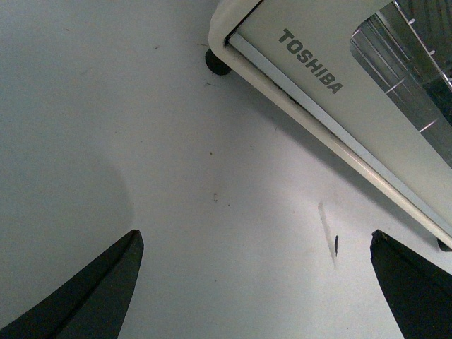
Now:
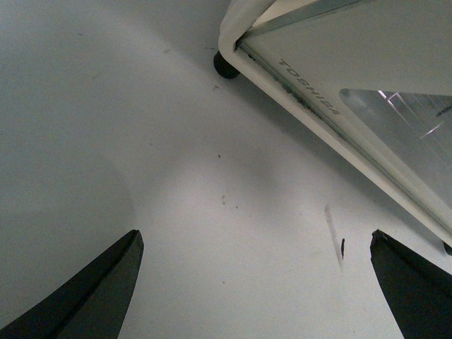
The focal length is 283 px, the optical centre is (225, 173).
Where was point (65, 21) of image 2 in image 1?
[51, 16]
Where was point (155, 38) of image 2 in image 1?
[144, 34]
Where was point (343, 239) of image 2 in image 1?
[337, 235]
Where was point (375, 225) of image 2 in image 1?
[369, 222]
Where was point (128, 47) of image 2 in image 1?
[117, 43]
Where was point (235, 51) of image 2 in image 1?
[225, 46]
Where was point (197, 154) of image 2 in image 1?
[188, 151]
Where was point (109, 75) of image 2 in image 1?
[97, 72]
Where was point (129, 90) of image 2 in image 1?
[118, 87]
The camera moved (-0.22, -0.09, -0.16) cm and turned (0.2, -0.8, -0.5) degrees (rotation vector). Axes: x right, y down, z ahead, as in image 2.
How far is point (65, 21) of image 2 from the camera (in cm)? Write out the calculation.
Match in image 1: (51, 16)
Lens distortion: small
Without the rotation = (51, 16) rotated by (-0.2, 0.8, 0.5) degrees = (58, 17)
Shift in x = 58 - 65 = -7 px, too small to triangulate
Depth by eye ≈ 12.2 cm
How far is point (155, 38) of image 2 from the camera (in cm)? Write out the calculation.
Match in image 1: (144, 34)
Lens distortion: small
Without the rotation = (144, 34) rotated by (-0.2, 0.8, 0.5) degrees = (150, 35)
Shift in x = 150 - 155 = -5 px, too small to triangulate
Depth by eye ≈ 14.9 cm
